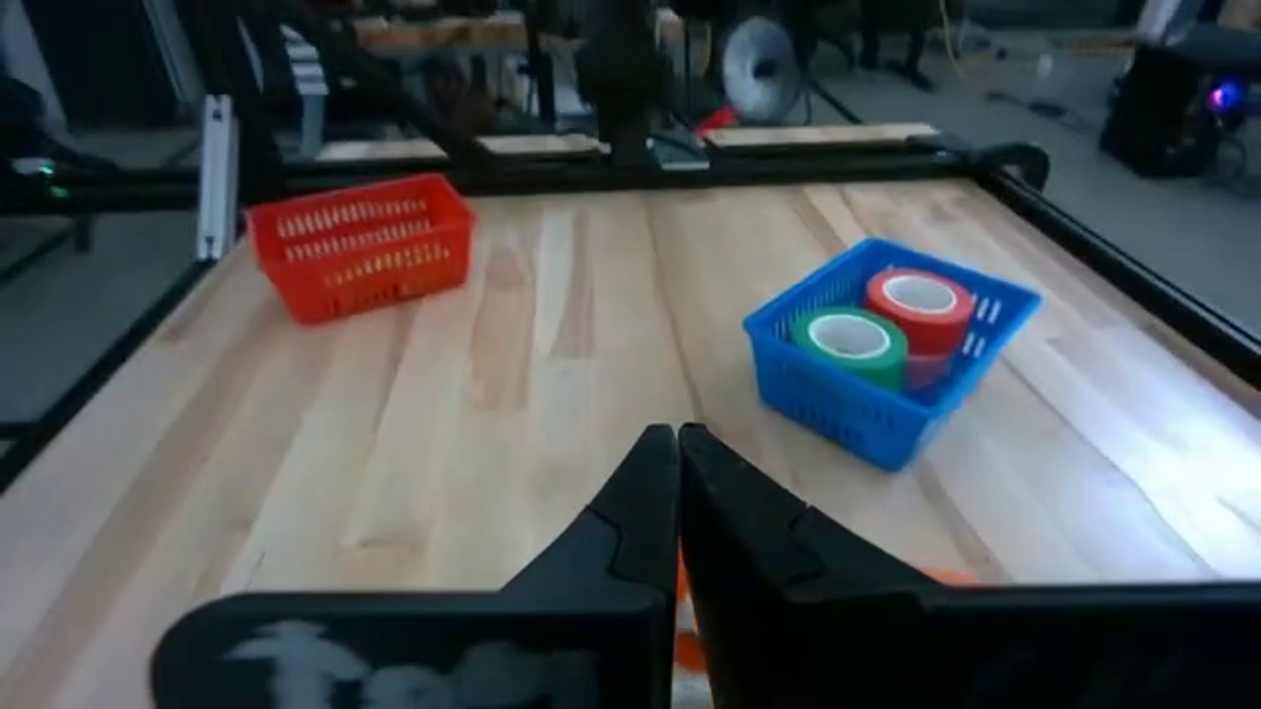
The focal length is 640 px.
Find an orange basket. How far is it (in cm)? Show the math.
Location: (361, 247)
Endpoints: (261, 269), (471, 227)
Span in the image = √((471 - 261)² + (269 - 227)²) = 214 px
Real span ≈ 14.4 cm
Distance from the camera = focal length · real span / span in the image = 640 · 14.4 / 214 = 43.1 cm
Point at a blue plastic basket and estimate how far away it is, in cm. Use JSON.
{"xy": [881, 422], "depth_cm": 32.6}
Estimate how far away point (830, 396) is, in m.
0.340
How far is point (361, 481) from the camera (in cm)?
34.2
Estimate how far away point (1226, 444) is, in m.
0.358
